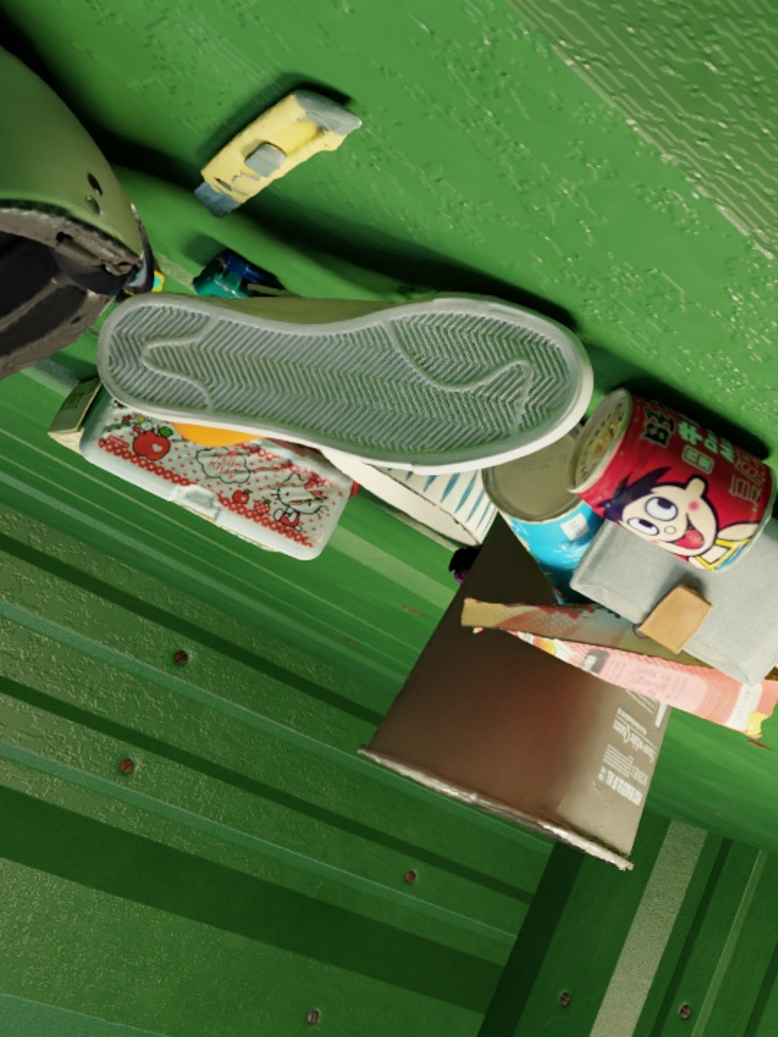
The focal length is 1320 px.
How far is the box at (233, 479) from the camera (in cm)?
104.7
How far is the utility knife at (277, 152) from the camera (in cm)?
59.0
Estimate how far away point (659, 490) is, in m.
0.655
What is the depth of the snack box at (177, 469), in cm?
122.2
